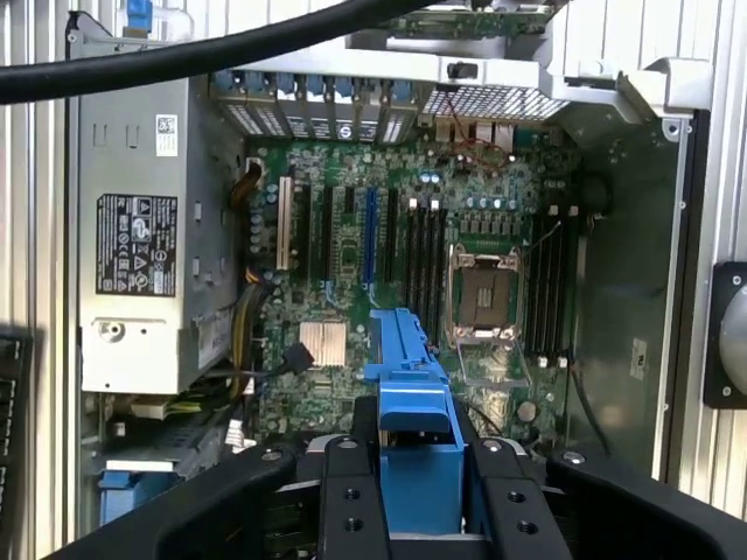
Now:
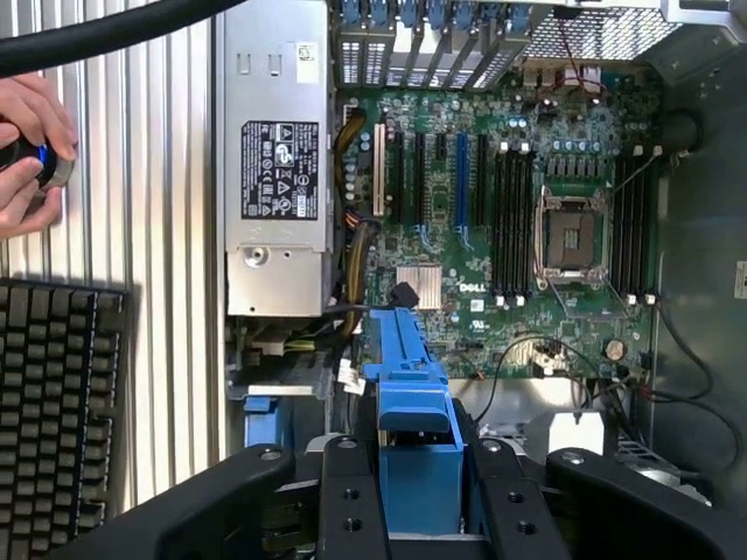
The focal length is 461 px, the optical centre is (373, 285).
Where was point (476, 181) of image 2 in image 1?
[387, 236]
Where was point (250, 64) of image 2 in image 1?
[106, 136]
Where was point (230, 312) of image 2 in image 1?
[84, 387]
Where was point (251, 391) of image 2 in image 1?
[109, 466]
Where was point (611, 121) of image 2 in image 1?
[529, 178]
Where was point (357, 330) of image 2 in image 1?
[248, 391]
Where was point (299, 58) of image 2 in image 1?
[158, 131]
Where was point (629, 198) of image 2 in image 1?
[546, 257]
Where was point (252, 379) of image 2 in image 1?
[121, 449]
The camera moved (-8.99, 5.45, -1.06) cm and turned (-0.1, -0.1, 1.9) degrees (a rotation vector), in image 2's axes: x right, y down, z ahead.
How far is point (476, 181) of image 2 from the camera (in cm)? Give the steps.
In image 1: (387, 236)
Lens distortion: small
With the camera's turn undone = (387, 236) rotated by (0.1, 0.1, -1.9) degrees = (386, 235)
Shift in x = 386 - 476 = -90 px
Pixels from centre = 386 - 373 = 13 px
Depth = (focal length × move right - pixels from centre × move ahead) / shift = (461 × (-8.99) - 13 × (-1.06)) / (-90) = (-4144.39 - (-13.78)) / (-90) = -4130.61 / (-90) = 45.9 cm
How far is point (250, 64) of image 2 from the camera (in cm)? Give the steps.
In image 1: (106, 136)
Lens distortion: small
With the camera's turn undone = (106, 136) rotated by (0.1, 0.1, -1.9) degrees = (102, 144)
Shift in x = 102 - 250 = -148 px
Pixels from centre = 102 - 373 = -271 px
Depth = (focal length × move right - pixels from centre × move ahead) / shift = (461 × (-8.99) - (-271) × (-1.06)) / (-148) = (-4144.39 - 287.26) / (-148) = -4431.65 / (-148) = 29.9 cm
